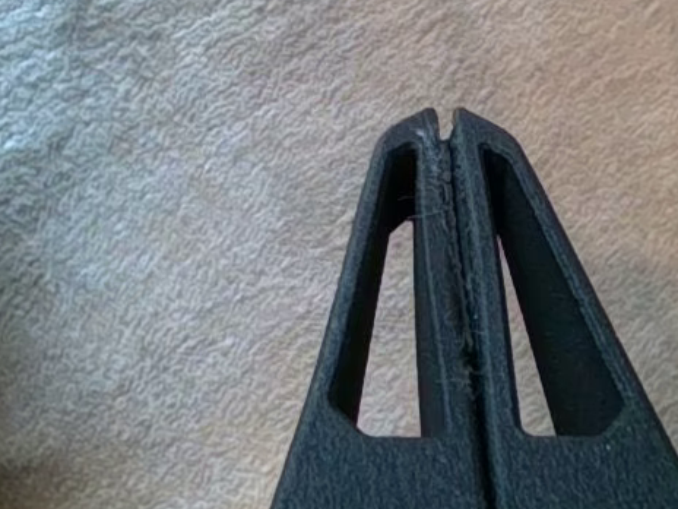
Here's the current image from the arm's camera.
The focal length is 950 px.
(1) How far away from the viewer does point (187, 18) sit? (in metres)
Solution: 0.65 metres
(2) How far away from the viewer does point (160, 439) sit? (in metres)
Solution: 0.65 metres
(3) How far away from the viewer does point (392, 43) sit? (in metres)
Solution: 0.65 metres
